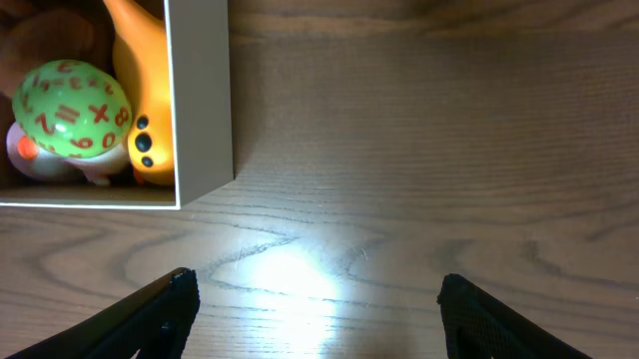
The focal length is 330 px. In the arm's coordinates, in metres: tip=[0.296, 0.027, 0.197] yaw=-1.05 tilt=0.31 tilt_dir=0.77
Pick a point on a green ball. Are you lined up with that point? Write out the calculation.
Green ball: pixel (72, 108)
Spot straight below the gripper: (335, 187)
Gap right in the picture ≈ -0.159 m
Gap up in the picture ≈ 0.064 m
Picture right, in the arm's axes = (cos(yaw), sin(yaw)) = (cos(-1.05), sin(-1.05)) = (0.498, -0.867)
Picture up, in the arm's axes = (-sin(yaw), cos(yaw)) = (0.867, 0.498)
Move = gap right × picture right + gap up × picture up = -0.159 × (0.498, -0.867) + 0.064 × (0.867, 0.498) = (-0.024, 0.170) m
Target = tip + move = (0.296, 0.027) + (-0.024, 0.170) = (0.272, 0.197) m
Distance to move = √((-0.024)² + 0.170²) = 0.172 m
Lined up (within 0.02 m)? 0.172 ≥ 0.02, so no
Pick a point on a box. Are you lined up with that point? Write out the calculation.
Box: pixel (196, 19)
Spot straight below the gripper: (335, 187)
Gap right in the picture ≈ -0.098 m
Gap up in the picture ≈ 0.127 m
Picture right, in the arm's axes = (cos(yaw), sin(yaw)) = (cos(-1.05), sin(-1.05)) = (0.498, -0.867)
Picture up, in the arm's axes = (-sin(yaw), cos(yaw)) = (0.867, 0.498)
Move = gap right × picture right + gap up × picture up = -0.098 × (0.498, -0.867) + 0.127 × (0.867, 0.498) = (0.061, 0.148) m
Target = tip + move = (0.296, 0.027) + (0.061, 0.148) = (0.357, 0.175) m
Distance to move = √(0.061² + 0.148²) = 0.160 m
Lined up (within 0.02 m)? 0.160 ≥ 0.02, so no
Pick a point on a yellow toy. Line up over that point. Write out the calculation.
Yellow toy: pixel (141, 54)
Spot straight below the gripper: (335, 187)
Gap right in the picture ≈ -0.141 m
Gap up in the picture ≈ 0.106 m
Picture right, in the arm's axes = (cos(yaw), sin(yaw)) = (cos(-1.05), sin(-1.05)) = (0.498, -0.867)
Picture up, in the arm's axes = (-sin(yaw), cos(yaw)) = (0.867, 0.498)
Move = gap right × picture right + gap up × picture up = -0.141 × (0.498, -0.867) + 0.106 × (0.867, 0.498) = (0.022, 0.175) m
Target = tip + move = (0.296, 0.027) + (0.022, 0.175) = (0.318, 0.202) m
Distance to move = √(0.022² + 0.175²) = 0.176 m
Already lined up (within 0.02 m)? 0.176 ≥ 0.02, so no
